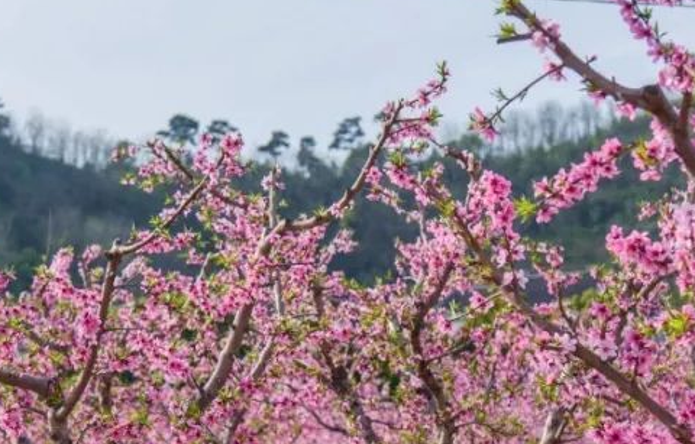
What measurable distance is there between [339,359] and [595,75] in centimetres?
885

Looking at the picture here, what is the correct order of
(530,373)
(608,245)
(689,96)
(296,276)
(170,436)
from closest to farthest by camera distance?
1. (689,96)
2. (608,245)
3. (170,436)
4. (296,276)
5. (530,373)

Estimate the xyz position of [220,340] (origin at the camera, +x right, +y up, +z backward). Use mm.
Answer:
(-1756, -1639, -16581)

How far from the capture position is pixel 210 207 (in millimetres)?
12547

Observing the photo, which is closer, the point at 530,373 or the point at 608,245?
the point at 608,245

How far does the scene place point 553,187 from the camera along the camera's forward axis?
280 inches

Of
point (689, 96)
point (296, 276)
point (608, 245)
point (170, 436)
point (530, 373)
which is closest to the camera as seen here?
point (689, 96)

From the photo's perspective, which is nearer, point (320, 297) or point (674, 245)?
point (674, 245)

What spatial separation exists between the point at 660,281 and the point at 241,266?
3.81m

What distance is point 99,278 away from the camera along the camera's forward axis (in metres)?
16.7

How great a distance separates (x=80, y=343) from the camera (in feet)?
35.0

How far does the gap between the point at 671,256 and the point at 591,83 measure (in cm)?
148

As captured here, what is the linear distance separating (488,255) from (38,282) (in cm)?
659

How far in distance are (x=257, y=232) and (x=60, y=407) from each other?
166 inches

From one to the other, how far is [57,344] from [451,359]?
8.80 m

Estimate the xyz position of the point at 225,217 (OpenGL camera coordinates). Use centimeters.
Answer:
(-156, 6, -1524)

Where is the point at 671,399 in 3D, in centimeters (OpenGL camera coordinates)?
(416, -229, -1573)

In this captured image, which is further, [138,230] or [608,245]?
[138,230]

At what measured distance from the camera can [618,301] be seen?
32.8ft

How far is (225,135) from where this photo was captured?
1211cm

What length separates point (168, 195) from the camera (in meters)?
14.9

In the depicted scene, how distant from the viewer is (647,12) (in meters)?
6.23

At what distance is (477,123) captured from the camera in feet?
22.8
